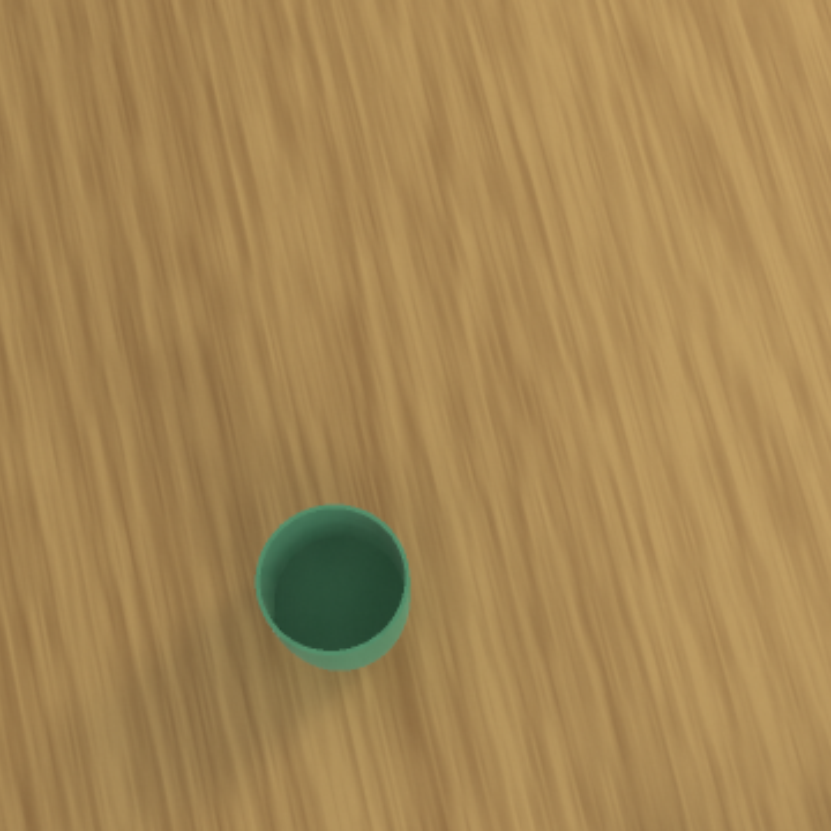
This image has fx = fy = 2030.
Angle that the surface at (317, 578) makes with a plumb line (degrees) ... 90
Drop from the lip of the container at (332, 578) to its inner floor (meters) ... 0.036
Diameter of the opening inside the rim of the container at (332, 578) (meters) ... 0.050
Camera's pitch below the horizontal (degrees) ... 73
